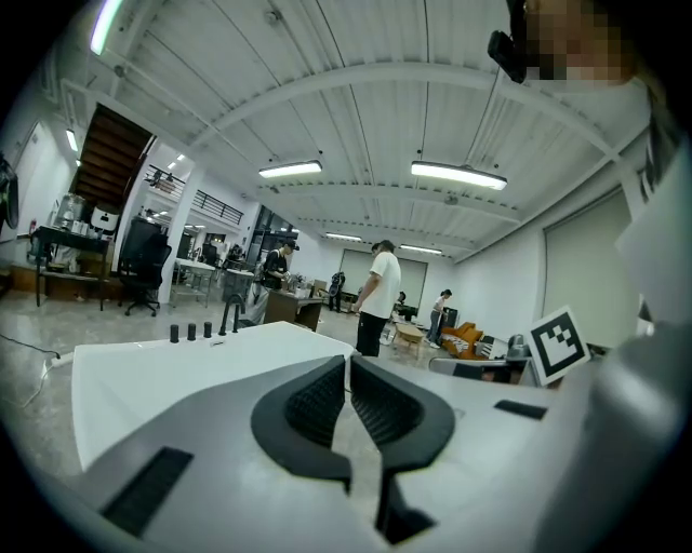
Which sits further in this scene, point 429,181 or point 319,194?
point 319,194

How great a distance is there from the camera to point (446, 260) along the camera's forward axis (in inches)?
189.57

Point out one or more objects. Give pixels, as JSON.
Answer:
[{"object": "tub", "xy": [162, 367]}]

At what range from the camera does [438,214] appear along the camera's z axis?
307.5cm

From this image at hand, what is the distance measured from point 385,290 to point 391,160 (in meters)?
1.892

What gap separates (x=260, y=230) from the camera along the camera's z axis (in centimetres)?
532.9

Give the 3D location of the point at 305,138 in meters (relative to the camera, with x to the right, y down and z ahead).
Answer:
(-0.560, -1.964, 1.908)

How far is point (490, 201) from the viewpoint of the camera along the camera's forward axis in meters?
2.086

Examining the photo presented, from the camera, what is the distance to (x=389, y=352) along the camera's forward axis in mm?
2876

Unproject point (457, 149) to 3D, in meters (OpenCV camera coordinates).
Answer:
(1.376, -1.535, 1.454)

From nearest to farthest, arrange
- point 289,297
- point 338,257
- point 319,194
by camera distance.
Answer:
point 289,297 < point 319,194 < point 338,257

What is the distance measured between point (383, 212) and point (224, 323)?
12.304 ft

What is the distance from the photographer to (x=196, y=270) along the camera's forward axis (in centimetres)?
243.9

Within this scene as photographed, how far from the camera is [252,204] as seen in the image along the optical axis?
17.274ft

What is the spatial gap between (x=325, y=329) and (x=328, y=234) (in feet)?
9.833

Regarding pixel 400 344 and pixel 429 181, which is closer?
pixel 429 181

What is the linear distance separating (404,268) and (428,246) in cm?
100.5

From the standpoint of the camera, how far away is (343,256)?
17.512ft
